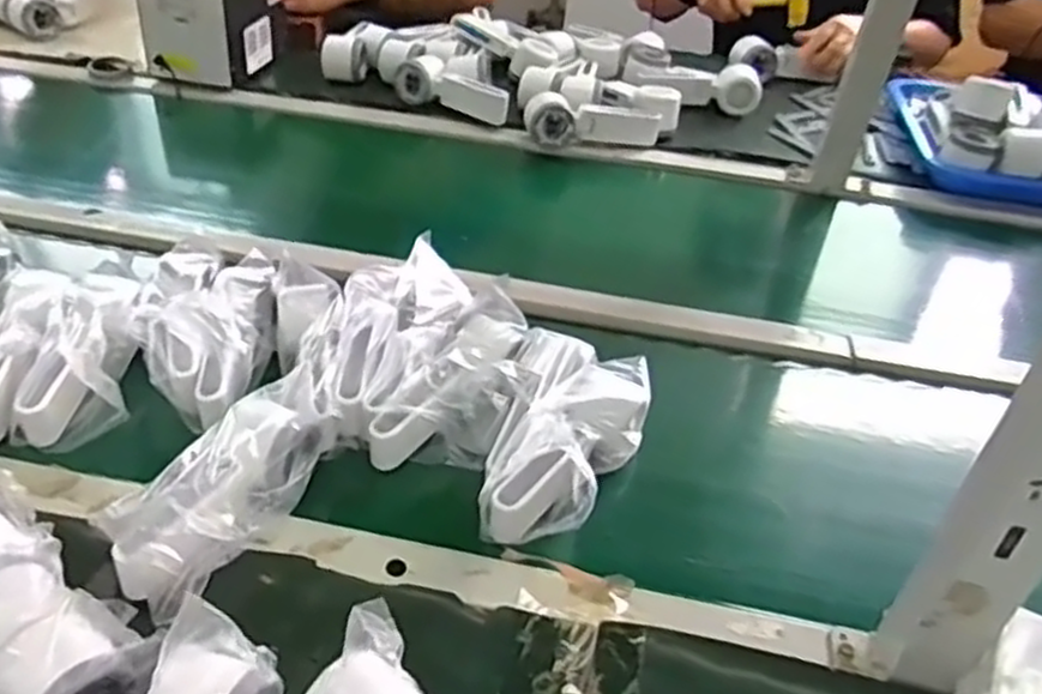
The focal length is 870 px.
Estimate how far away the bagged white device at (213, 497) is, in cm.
58.1
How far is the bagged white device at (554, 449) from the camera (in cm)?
64.2
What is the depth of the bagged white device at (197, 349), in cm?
72.0
